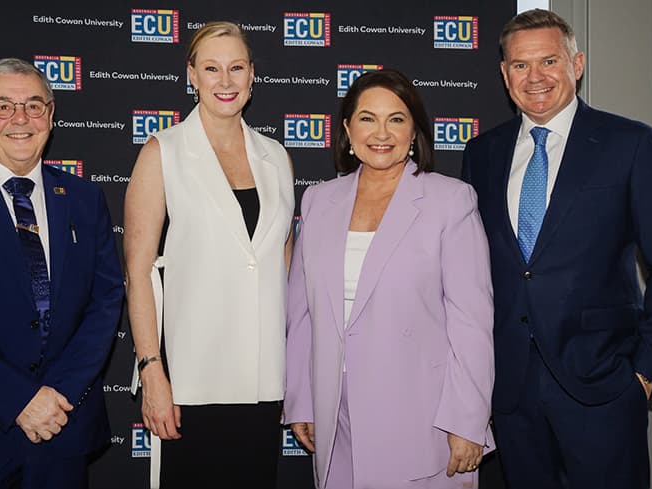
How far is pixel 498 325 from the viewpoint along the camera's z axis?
2.60m

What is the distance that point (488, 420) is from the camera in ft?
7.87

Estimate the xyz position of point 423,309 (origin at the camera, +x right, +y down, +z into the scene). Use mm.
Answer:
(335, 224, 2359)

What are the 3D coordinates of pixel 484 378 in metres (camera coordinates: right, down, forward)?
(0.54, 0.46, 2.36)

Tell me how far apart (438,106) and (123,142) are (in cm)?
170

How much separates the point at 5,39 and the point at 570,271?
294 centimetres

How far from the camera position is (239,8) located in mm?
3570

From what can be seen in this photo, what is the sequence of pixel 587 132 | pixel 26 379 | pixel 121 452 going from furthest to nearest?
1. pixel 121 452
2. pixel 587 132
3. pixel 26 379

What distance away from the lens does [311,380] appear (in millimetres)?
2524

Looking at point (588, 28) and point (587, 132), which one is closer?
point (587, 132)

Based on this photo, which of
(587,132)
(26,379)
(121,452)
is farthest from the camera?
(121,452)

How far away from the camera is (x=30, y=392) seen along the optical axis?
217 cm

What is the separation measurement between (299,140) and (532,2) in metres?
1.56

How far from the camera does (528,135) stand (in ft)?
8.94

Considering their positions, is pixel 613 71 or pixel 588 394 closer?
pixel 588 394

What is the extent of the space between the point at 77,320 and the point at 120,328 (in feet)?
3.96

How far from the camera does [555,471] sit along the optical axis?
2.56 m

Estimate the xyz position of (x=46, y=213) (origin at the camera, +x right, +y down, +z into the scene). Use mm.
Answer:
(-979, -109, 2326)

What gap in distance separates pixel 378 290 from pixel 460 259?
0.30 metres

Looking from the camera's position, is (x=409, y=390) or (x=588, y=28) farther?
(x=588, y=28)

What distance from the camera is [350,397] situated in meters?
2.37

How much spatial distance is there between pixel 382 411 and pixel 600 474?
842mm

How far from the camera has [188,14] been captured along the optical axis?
354 centimetres
